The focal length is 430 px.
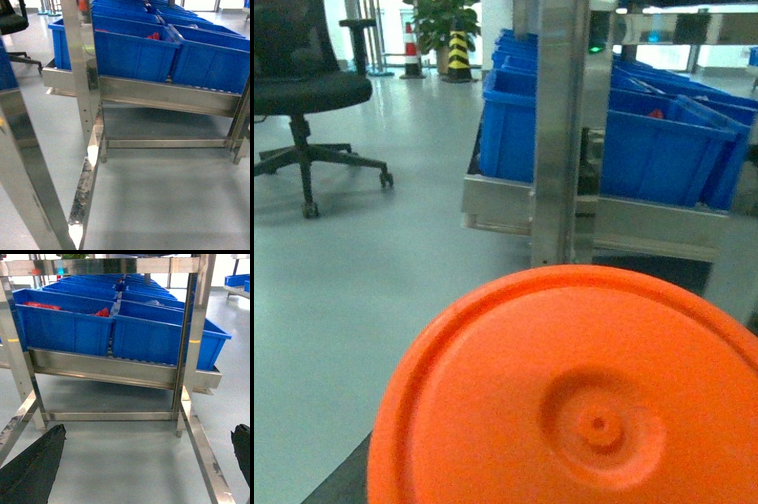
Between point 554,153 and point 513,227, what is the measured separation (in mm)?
198

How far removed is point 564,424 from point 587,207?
641mm

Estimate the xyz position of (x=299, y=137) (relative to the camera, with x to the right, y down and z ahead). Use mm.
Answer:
(-788, -440, 1628)

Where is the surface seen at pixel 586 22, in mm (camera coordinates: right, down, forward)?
(107, -307, 566)

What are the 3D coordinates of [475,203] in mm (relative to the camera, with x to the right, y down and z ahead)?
(-58, -92, 820)

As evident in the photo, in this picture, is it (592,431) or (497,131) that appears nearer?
(592,431)

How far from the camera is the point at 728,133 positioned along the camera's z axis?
2.559 feet

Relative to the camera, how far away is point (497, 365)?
83mm

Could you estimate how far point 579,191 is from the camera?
0.69 meters

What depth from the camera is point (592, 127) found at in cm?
63.5

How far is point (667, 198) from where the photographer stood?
2.830 feet

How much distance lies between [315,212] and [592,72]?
1243mm

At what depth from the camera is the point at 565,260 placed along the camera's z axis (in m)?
0.79

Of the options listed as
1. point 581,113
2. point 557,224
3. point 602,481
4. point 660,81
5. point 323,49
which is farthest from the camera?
point 323,49

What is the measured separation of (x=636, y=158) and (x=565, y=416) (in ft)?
2.65

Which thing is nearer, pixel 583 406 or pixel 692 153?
pixel 583 406

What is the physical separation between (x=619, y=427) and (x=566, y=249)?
2.380ft

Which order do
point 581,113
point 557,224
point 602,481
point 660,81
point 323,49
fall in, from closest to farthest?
point 602,481, point 581,113, point 557,224, point 660,81, point 323,49

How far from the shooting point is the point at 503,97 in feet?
2.47

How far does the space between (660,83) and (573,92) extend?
902mm

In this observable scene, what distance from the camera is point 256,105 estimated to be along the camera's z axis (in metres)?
1.35

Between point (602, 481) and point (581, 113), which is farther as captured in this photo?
point (581, 113)

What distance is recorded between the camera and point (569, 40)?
25.04 inches
